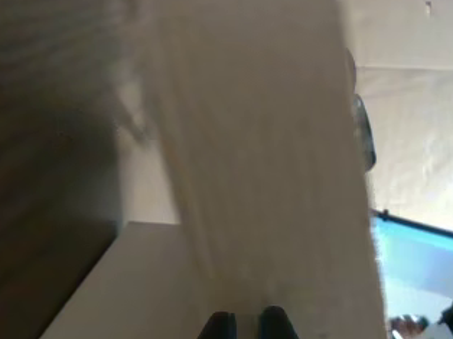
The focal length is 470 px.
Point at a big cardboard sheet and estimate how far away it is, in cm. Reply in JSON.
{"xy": [232, 16], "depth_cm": 9.8}
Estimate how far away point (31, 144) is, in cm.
18.6
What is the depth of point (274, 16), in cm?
9.7
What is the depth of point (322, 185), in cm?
11.0
